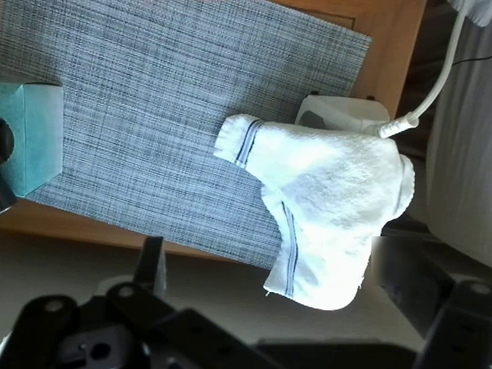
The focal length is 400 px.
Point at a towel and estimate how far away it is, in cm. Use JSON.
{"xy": [334, 175], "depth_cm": 41.9}
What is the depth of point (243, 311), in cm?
59.1
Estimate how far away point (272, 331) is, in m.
0.574
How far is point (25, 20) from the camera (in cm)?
49.3
